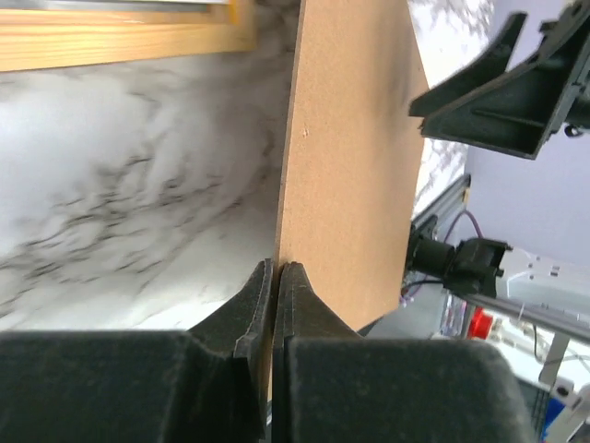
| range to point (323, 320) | 3.3 inches. |
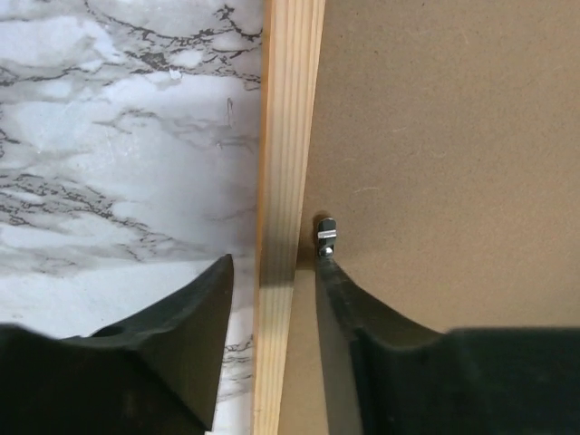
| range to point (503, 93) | 5.2 inches. |
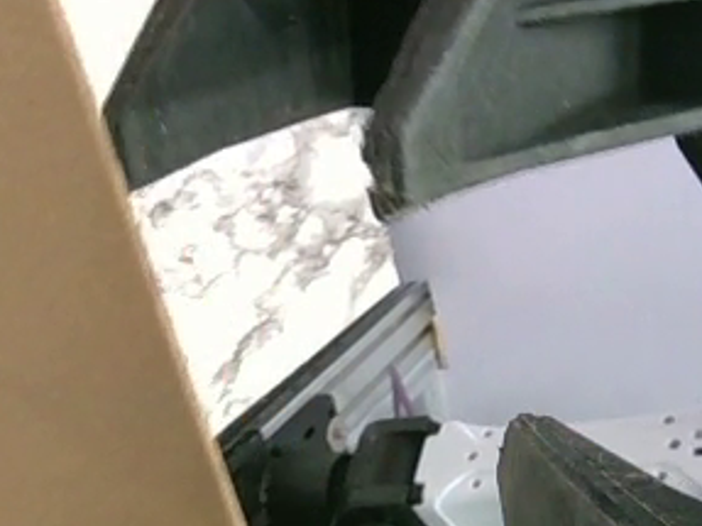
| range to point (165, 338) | 6.4 inches. |
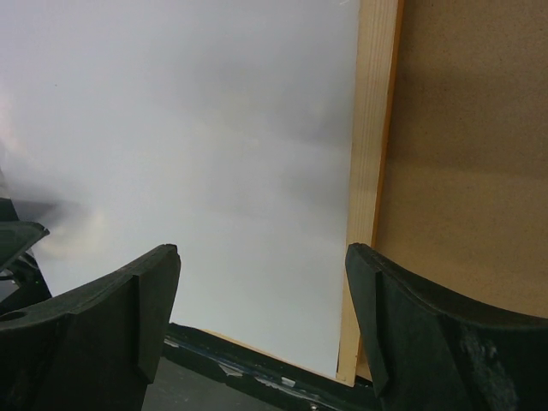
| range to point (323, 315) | 11.0 inches. |
